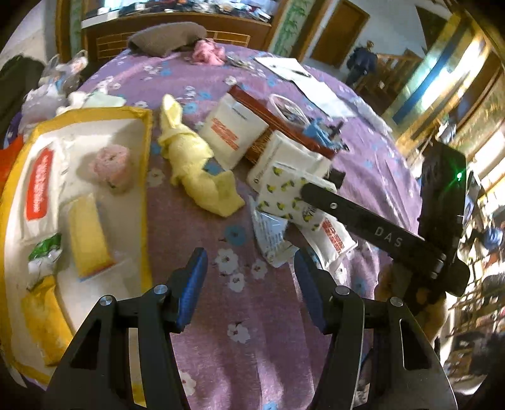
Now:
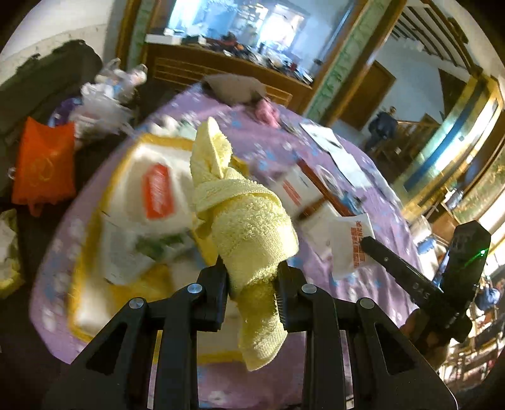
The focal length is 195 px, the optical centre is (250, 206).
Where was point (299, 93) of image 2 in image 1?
[258, 33]
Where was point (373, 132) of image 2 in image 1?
[352, 69]
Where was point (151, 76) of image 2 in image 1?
[96, 58]
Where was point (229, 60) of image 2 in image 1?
[171, 16]
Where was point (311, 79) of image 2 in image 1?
[269, 16]
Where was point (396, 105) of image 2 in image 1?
[373, 39]
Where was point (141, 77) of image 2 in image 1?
[82, 62]
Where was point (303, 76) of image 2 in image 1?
[259, 15]
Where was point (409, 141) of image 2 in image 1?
[391, 75]
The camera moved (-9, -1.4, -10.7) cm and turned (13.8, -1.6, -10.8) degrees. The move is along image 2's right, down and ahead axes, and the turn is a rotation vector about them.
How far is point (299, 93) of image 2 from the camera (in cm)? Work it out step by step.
Match in image 1: (258, 33)
Lens distortion: too large to triangulate
Depth by eye ≈ 114.5 cm
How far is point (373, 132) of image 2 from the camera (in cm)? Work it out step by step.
Match in image 1: (352, 69)
Lens distortion: too large to triangulate
Depth by eye ≈ 273.5 cm
